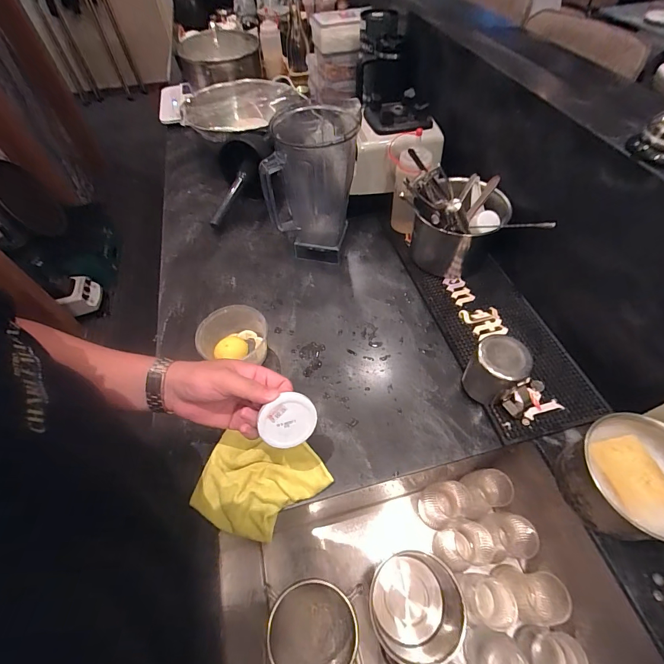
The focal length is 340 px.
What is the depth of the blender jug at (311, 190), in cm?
66.8
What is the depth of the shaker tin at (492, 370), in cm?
51.2
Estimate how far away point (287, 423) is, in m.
0.37
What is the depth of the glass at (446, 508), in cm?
69.4
